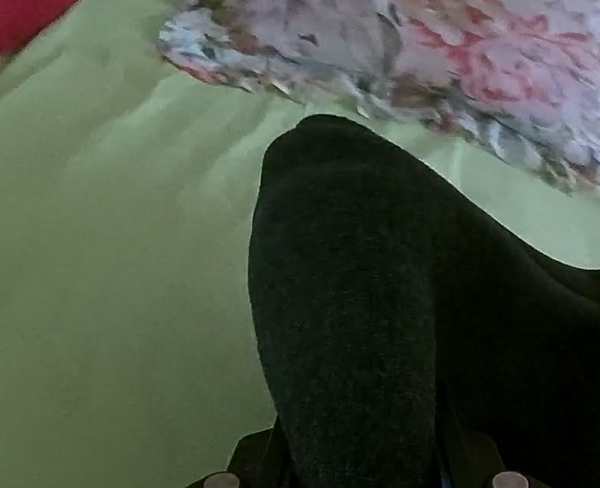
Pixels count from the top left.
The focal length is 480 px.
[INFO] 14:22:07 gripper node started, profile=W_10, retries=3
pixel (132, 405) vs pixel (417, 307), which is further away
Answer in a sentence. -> Looking at pixel (132, 405) and pixel (417, 307), the one further back is pixel (132, 405).
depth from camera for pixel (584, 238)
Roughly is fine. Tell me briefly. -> Pixel (584, 238) is at a depth of 35cm.
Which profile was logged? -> W_10
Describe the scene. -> A dark piece of fabric is held up close to the camera over a pale green cloth surface. A floral item with a ruffled edge lies at the top right, and a bit of red shows in the top left corner.
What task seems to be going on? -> The gripper seems to be handling a dark piece of fabric, perhaps to fold or move it.
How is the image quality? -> The image is rather dim and soft, with little detail visible in the dark fabric.
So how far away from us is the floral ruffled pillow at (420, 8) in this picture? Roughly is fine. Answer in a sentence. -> The camera depth at the floral ruffled pillow at (420, 8) is 34cm.
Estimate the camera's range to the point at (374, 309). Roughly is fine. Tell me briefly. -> The point at (374, 309) sits 10cm from the camera.
